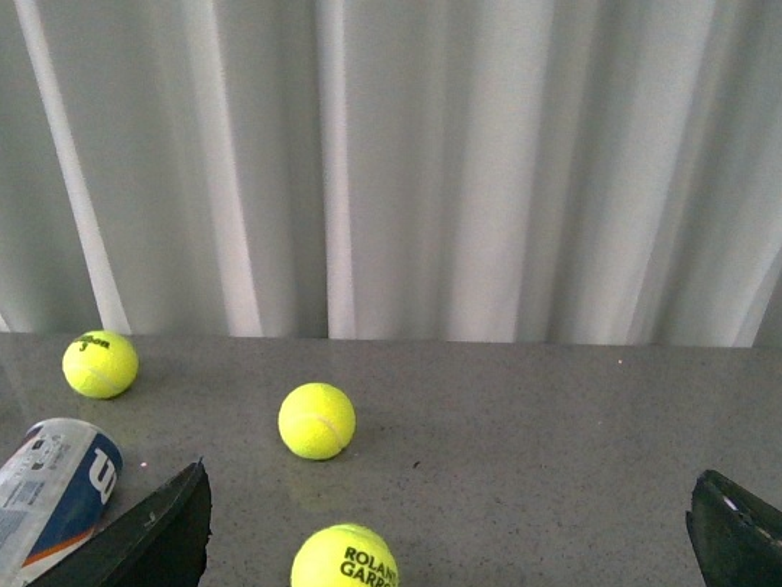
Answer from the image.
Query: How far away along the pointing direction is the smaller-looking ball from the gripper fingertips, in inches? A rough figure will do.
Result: 13
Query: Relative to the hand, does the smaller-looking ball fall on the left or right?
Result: left
